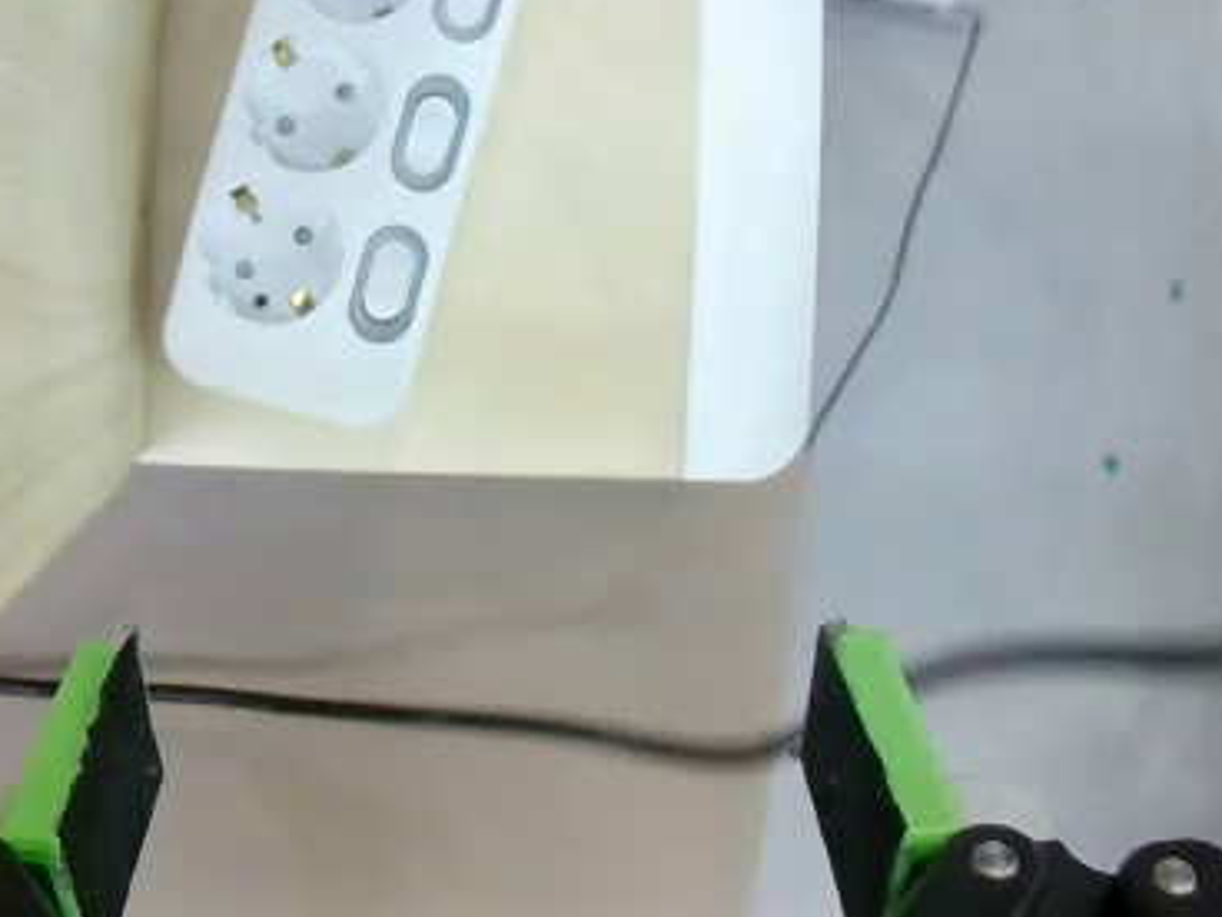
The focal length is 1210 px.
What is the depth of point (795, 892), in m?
1.412
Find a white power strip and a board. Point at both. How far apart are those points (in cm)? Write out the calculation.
White power strip: pixel (347, 111), depth ≈ 31.6 cm
Board: pixel (599, 141), depth ≈ 36.1 cm
Gap across the image ≈ 7.3 cm
Depth gap = 36.1 - 31.6 = 4.5 cm
Total distance = √(gap across the image² + depth gap²) = √(7.3² + 4.5²) = 8.6 cm
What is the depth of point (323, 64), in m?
0.317
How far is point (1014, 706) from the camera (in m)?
1.400
